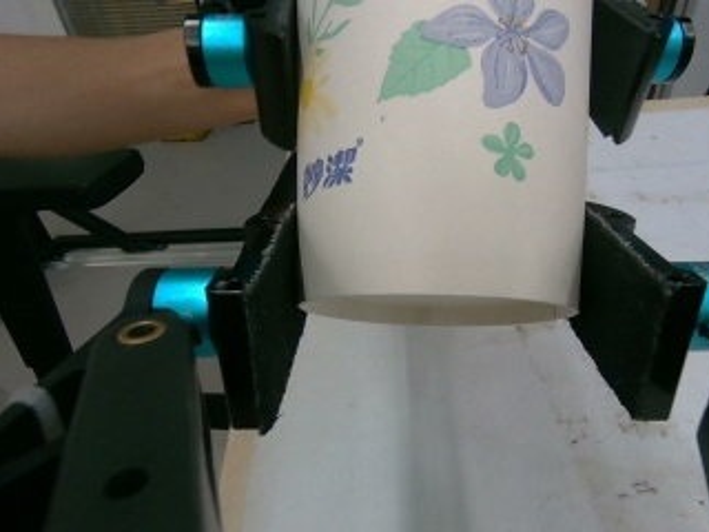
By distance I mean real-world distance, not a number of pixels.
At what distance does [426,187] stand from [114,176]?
40.8 cm

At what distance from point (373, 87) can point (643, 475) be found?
0.20 meters

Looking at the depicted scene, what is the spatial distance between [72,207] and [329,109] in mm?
388

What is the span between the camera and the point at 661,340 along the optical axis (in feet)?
0.24

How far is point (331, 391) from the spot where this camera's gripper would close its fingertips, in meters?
0.15

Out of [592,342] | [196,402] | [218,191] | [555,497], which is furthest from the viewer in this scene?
[218,191]

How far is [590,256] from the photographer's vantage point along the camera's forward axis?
9.3cm

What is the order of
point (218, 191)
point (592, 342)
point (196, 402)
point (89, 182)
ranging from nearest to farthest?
1. point (196, 402)
2. point (592, 342)
3. point (89, 182)
4. point (218, 191)

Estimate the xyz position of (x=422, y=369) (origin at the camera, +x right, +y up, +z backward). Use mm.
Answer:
(36, -54, -248)

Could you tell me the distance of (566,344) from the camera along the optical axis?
25.0 centimetres

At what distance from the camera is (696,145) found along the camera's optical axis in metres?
0.43

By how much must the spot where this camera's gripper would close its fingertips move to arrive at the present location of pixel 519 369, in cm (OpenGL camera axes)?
(6.6, -4.4, -12.9)

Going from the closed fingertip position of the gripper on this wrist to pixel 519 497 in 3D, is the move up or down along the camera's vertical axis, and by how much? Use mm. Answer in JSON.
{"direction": "down", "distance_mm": 85}

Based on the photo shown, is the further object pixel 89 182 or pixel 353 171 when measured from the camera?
pixel 89 182

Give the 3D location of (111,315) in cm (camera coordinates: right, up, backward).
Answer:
(-62.3, -12.9, -129.4)

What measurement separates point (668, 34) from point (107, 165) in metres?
0.43

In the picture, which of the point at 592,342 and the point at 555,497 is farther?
the point at 555,497

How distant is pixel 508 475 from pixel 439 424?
3.7 cm

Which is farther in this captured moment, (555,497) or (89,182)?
(89,182)

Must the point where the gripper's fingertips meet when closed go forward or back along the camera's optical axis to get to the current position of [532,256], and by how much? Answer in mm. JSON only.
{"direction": "back", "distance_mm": 32}

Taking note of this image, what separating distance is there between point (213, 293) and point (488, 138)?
5.1 centimetres

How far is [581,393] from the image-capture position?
22.4 centimetres

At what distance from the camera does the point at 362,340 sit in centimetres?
27.1

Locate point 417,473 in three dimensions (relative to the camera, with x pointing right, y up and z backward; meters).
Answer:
(0.027, -0.088, -0.202)

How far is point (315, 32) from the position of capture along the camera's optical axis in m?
0.10

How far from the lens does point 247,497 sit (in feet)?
0.67

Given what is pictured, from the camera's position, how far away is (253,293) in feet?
0.26
